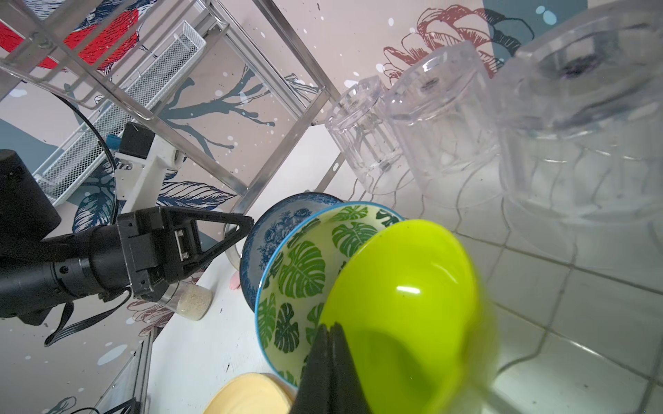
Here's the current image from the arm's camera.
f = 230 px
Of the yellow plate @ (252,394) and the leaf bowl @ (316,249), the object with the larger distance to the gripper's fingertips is the yellow plate.
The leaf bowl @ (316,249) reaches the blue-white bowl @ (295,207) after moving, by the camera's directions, 2.2 centimeters left, 2.9 centimeters up and 4.3 centimeters forward.
